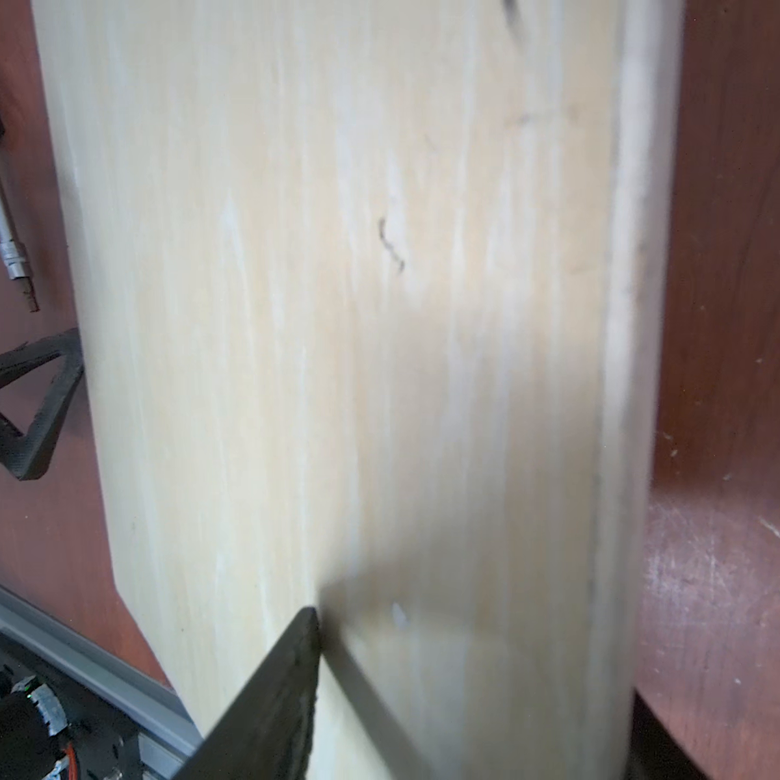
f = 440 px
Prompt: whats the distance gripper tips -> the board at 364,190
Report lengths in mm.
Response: 84 mm.

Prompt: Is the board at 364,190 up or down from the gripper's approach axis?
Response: Up.

